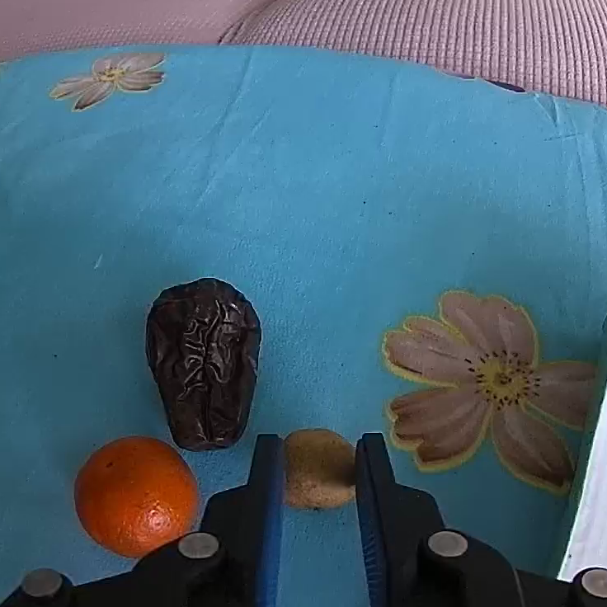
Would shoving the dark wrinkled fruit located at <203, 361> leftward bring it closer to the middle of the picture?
no
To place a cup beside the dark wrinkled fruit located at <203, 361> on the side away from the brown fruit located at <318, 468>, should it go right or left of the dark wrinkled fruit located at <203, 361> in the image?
left
